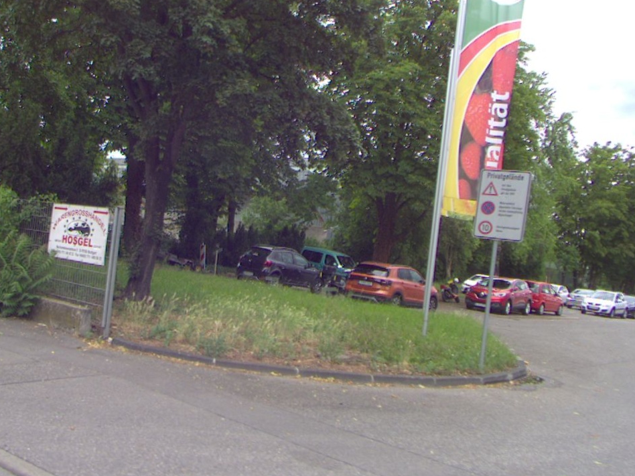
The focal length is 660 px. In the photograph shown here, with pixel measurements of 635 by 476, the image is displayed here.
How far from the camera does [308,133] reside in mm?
11260

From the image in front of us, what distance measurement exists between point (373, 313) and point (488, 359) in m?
5.03

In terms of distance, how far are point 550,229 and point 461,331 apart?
62.8 metres

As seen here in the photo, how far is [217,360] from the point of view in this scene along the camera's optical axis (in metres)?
7.72

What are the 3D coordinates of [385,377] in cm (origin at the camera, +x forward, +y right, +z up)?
(847, 82, -168)

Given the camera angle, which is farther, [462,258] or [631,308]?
[462,258]

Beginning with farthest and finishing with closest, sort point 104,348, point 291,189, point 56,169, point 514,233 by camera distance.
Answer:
point 291,189 → point 56,169 → point 514,233 → point 104,348

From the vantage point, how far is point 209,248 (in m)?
30.4

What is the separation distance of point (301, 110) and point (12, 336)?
15.8ft

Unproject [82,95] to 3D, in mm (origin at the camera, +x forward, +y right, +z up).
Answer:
(19656, -7248, 4256)

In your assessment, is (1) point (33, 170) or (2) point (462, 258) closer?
(1) point (33, 170)

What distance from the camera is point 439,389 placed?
880cm

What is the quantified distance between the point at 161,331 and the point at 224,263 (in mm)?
24928

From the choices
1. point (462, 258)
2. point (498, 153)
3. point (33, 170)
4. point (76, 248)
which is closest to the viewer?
point (76, 248)

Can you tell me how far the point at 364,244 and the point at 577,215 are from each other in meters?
42.8

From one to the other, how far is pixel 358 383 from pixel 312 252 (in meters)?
25.2

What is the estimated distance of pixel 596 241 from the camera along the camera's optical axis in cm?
7661

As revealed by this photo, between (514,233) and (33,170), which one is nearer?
(514,233)

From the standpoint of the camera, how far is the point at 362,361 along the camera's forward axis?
899 centimetres

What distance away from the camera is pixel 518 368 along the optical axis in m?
11.4

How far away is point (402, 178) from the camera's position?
33.4 meters

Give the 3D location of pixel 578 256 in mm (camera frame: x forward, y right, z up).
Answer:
(77926, 27951, -1979)

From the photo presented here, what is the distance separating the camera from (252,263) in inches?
965
